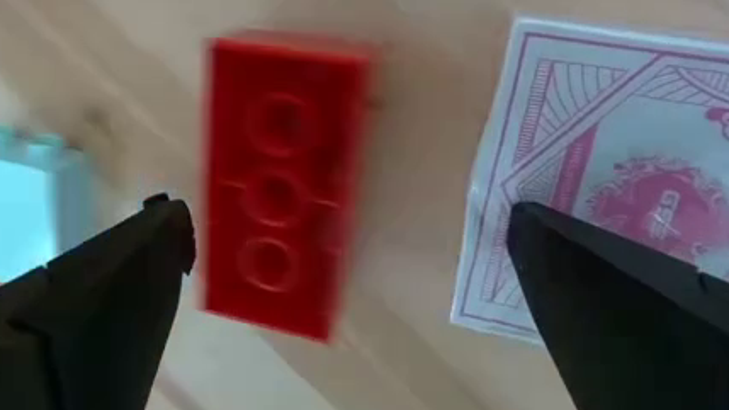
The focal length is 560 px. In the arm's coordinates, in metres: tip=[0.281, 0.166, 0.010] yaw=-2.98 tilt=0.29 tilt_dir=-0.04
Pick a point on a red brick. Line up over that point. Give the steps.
Red brick: at (279, 203)
Spot straight below the gripper: (373, 179)
Gap right in the picture ≈ -0.017 m
Gap up in the picture ≈ 0.000 m
Picture right, in the arm's axes = (cos(yaw), sin(yaw)) = (cos(-2.98), sin(-2.98)) = (-0.987, -0.161)
Picture up, in the arm's axes = (-sin(yaw), cos(yaw)) = (0.161, -0.987)
Move = gap right · picture right + gap up · picture up = -0.017 · (-0.987, -0.161) + 0.000 · (0.161, -0.987) = (0.017, 0.003) m
Target = tip + move = (0.281, 0.166) + (0.017, 0.003) = (0.298, 0.169) m
Length of the move = √(0.017² + 0.003²) = 0.017 m
Lined up before the move (within 0.02 m)? 0.017 < 0.02, so yes
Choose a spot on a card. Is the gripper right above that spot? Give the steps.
Card: at (656, 203)
Spot straight below the gripper: (373, 179)
Gap right in the picture ≈ 0.059 m
Gap up in the picture ≈ 0.001 m
Picture right, in the arm's axes = (cos(yaw), sin(yaw)) = (cos(-2.98), sin(-2.98)) = (-0.987, -0.161)
Picture up, in the arm's axes = (-sin(yaw), cos(yaw)) = (0.161, -0.987)
Move = gap right · picture right + gap up · picture up = 0.059 · (-0.987, -0.161) + 0.001 · (0.161, -0.987) = (-0.058, -0.010) m
Target = tip + move = (0.281, 0.166) + (-0.058, -0.010) = (0.223, 0.156) m
Length of the move = √((-0.058)² + (-0.010)²) = 0.059 m
Lined up (within 0.02 m)? 0.059 ≥ 0.02, so no
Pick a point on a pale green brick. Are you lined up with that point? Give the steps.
Pale green brick: at (12, 211)
Spot straight below the gripper: (373, 179)
Gap right in the picture ≈ -0.091 m
Gap up in the picture ≈ -0.015 m
Picture right, in the arm's axes = (cos(yaw), sin(yaw)) = (cos(-2.98), sin(-2.98)) = (-0.987, -0.161)
Picture up, in the arm's axes = (-sin(yaw), cos(yaw)) = (0.161, -0.987)
Move = gap right · picture right + gap up · picture up = -0.091 · (-0.987, -0.161) + (-0.015) · (0.161, -0.987) = (0.087, 0.029) m
Target = tip + move = (0.281, 0.166) + (0.087, 0.029) = (0.368, 0.195) m
Length of the move = √(0.087² + 0.029²) = 0.092 m
Lined up (within 0.02 m)? 0.092 ≥ 0.02, so no
